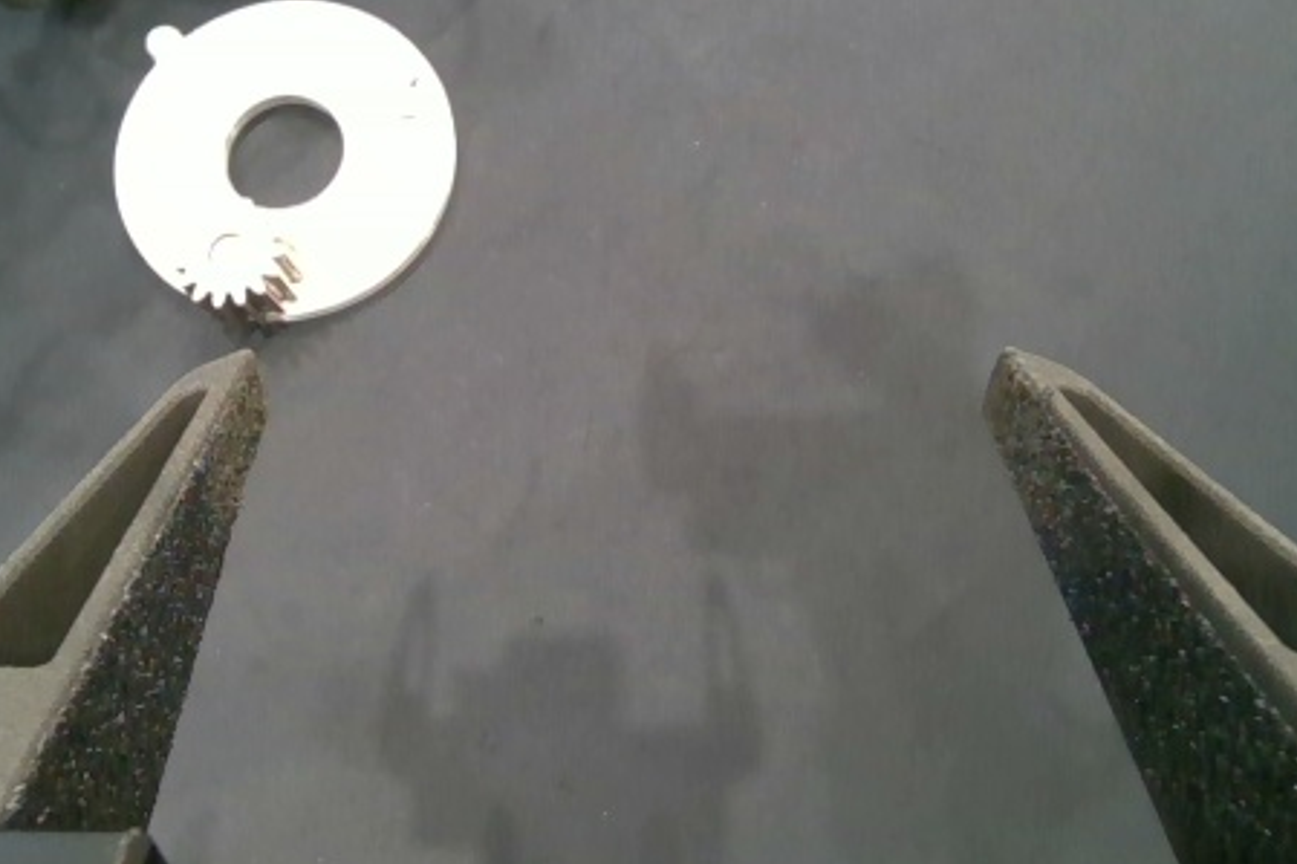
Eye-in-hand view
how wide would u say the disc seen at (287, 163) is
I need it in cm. ~13.7 cm
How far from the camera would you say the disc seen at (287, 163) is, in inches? ~15.1 in
